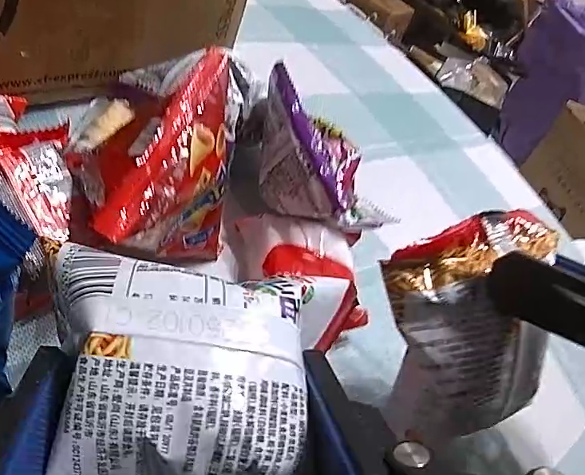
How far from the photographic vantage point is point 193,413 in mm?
93

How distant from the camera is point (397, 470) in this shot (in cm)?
7.9

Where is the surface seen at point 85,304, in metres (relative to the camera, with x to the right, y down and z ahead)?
(-0.045, 0.015, 0.100)

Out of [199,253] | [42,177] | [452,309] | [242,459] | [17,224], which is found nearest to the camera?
[242,459]

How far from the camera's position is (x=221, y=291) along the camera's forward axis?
113 millimetres

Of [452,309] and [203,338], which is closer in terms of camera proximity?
[203,338]

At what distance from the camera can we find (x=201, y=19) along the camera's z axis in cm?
26.8

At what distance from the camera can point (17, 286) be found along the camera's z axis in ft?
0.46

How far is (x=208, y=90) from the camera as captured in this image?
0.17 metres

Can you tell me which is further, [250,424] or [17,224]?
[17,224]

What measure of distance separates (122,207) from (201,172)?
1.51 inches

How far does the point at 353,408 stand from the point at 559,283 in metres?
0.08

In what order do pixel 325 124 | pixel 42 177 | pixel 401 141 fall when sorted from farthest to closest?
pixel 401 141, pixel 325 124, pixel 42 177

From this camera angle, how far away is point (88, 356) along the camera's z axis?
9.3 cm

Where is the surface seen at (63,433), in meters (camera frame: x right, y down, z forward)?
(-0.045, 0.041, 0.087)

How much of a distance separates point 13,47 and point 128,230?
149 millimetres

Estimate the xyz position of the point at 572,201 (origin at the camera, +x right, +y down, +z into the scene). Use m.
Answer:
(0.786, -0.092, 1.199)

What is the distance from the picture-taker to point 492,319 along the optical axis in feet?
0.48

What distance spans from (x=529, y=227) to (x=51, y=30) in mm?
238

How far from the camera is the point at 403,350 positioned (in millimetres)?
237

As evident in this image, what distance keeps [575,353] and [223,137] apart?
28.3 cm

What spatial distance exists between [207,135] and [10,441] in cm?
12.8

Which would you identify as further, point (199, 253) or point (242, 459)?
point (199, 253)
